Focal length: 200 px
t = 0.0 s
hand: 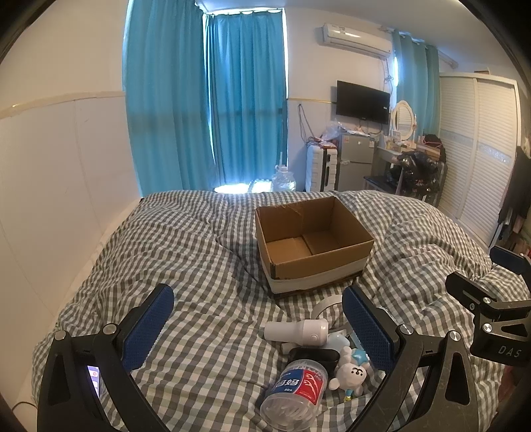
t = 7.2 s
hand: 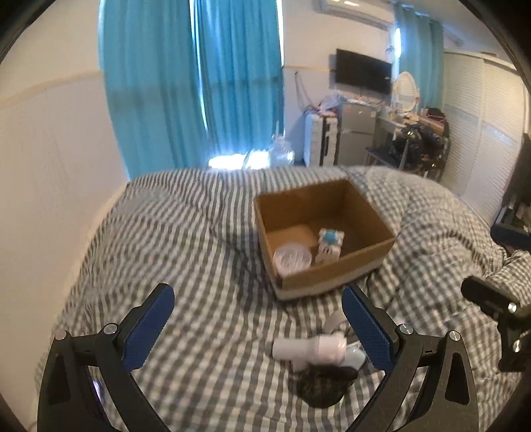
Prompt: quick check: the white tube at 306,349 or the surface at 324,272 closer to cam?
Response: the white tube at 306,349

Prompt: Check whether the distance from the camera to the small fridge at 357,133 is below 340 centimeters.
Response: yes

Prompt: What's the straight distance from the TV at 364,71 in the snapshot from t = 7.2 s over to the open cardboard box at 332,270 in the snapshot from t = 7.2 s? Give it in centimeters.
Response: 245.5 centimeters

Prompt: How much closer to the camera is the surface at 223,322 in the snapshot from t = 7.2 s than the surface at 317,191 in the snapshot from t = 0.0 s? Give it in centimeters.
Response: 186.4 centimeters

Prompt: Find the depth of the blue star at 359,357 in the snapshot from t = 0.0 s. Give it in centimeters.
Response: 21.3 centimeters

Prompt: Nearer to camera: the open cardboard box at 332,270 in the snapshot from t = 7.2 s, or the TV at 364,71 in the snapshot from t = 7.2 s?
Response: the open cardboard box

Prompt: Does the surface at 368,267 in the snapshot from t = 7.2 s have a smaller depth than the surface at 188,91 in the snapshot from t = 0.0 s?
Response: yes

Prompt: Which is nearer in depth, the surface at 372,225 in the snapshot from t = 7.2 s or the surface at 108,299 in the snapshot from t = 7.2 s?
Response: the surface at 108,299 in the snapshot from t = 7.2 s

